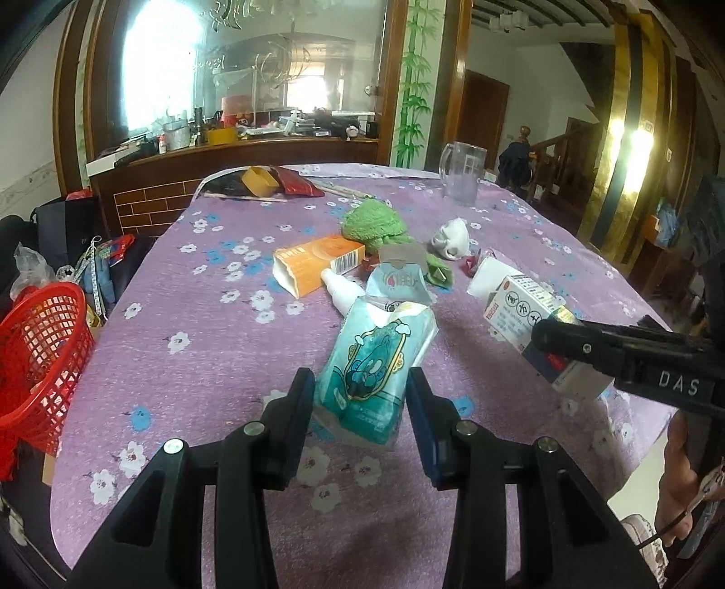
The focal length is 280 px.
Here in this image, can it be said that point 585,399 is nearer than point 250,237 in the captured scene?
Yes

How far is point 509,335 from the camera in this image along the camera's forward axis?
161mm

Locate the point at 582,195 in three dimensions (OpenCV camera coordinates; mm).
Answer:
(2499, -1208, 2227)

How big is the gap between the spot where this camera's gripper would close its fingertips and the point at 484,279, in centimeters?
11.1

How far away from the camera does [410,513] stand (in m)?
0.127

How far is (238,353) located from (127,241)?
96.2 centimetres

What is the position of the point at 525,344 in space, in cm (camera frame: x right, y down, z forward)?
(10.3, 2.6, 15.1)

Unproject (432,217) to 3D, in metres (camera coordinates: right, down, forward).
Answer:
(0.135, -0.161, 0.498)

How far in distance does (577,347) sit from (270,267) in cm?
30.3

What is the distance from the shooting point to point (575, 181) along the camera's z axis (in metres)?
2.307

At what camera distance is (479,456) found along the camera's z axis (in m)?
0.062

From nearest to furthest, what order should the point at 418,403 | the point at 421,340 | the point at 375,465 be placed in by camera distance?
the point at 418,403 → the point at 421,340 → the point at 375,465

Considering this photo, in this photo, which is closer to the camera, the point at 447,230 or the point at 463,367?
the point at 463,367

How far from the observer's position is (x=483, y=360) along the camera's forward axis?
22.8 centimetres

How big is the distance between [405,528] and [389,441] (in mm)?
77

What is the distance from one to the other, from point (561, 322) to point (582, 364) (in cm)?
2.8

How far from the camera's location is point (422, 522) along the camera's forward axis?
0.122m

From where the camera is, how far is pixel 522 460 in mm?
61

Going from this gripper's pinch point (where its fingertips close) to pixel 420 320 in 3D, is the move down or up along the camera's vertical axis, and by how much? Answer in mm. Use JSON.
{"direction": "up", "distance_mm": 27}

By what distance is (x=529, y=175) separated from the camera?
8.331 ft

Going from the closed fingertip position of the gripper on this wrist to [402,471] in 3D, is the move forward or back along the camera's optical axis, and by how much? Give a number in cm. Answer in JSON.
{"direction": "forward", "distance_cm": 1.9}

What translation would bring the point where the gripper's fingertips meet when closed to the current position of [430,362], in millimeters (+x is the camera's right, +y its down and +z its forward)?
(59, 15, 94)

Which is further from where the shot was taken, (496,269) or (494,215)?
(494,215)

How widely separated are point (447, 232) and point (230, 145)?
778 mm

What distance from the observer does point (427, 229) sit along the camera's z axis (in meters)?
0.453

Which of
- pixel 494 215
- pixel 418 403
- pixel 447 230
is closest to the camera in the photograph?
pixel 418 403

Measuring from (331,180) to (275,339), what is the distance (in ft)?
1.759
